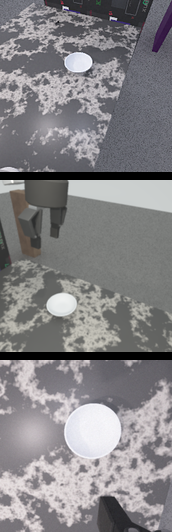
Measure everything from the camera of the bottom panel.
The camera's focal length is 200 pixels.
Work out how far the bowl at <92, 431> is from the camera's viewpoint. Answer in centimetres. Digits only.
43
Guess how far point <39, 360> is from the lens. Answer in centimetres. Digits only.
39
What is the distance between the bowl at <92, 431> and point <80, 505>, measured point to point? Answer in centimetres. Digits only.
18
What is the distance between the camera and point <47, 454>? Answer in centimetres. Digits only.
43
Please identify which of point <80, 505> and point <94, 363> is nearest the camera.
point <94, 363>
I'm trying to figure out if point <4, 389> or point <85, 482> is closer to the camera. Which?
point <4, 389>
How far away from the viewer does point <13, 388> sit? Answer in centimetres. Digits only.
39
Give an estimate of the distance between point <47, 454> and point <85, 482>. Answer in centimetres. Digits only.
11
